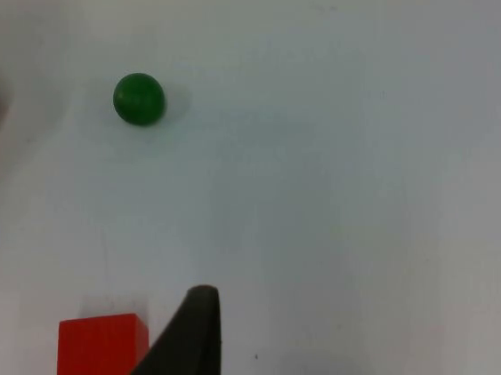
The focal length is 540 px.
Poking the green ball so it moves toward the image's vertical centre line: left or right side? left
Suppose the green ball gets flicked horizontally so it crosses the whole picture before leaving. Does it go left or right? right
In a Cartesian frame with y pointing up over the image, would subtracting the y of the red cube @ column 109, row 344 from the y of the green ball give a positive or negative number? positive
